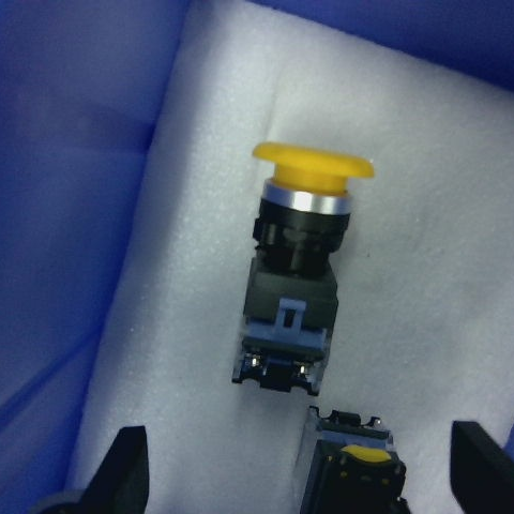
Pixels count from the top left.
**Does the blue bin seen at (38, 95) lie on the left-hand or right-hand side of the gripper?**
left

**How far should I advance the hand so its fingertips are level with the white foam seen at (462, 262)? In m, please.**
0.035

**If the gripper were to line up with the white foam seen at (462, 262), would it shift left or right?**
right

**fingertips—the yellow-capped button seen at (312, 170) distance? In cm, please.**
8.5

